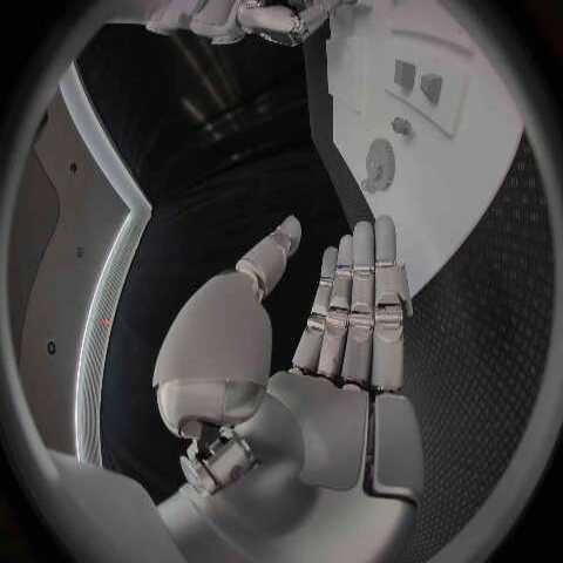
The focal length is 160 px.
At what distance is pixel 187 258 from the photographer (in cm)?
95.5

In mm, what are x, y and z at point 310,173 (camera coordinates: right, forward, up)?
(207, 1154, 690)

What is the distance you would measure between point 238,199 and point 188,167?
66.6 cm

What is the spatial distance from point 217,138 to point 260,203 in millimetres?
655

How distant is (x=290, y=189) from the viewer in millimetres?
1086

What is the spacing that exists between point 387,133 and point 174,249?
1.284 metres

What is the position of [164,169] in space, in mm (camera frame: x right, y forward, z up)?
(-1148, 1140, 863)

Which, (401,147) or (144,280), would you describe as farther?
(144,280)

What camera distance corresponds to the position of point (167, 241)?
1068mm

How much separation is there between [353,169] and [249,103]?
105.9 cm

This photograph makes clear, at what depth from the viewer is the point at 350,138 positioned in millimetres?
257

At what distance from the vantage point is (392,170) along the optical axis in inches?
6.22

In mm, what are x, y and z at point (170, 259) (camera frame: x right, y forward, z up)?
(-810, 971, 124)

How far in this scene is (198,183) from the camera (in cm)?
135.0

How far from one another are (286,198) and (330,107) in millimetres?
779

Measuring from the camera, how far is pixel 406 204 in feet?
0.506

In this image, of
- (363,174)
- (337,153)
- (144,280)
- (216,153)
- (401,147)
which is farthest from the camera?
(216,153)

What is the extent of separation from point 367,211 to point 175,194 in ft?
5.968

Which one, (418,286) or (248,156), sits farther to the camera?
(248,156)

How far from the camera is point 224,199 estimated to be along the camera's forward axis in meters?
1.160

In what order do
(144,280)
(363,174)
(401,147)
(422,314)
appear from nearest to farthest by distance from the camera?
(401,147) < (422,314) < (363,174) < (144,280)

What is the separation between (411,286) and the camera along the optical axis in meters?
0.178

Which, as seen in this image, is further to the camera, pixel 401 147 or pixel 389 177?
pixel 389 177
